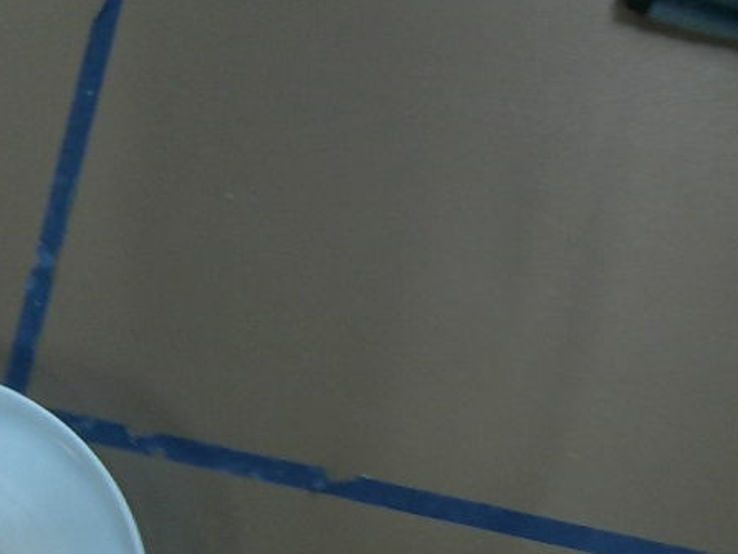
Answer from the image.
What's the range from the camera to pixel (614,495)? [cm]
29.0 cm
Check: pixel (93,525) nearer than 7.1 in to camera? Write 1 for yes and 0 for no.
0
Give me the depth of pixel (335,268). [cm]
30.8 cm
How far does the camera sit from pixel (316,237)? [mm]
310 mm
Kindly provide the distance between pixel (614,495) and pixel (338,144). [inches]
7.0 in
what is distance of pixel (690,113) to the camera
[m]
0.302 m
